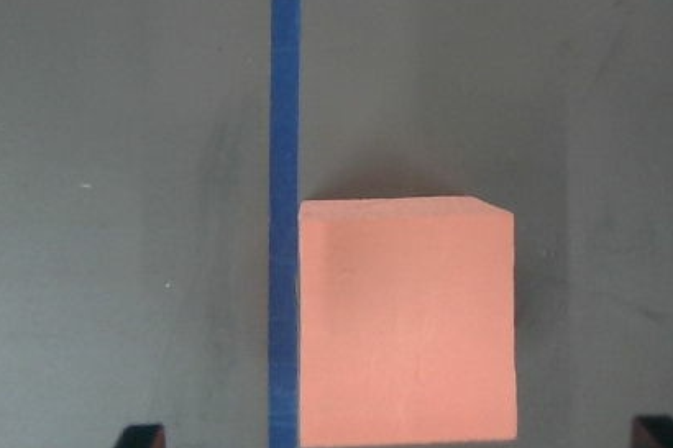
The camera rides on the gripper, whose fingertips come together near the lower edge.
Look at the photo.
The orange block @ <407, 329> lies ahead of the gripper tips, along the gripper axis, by 5cm.
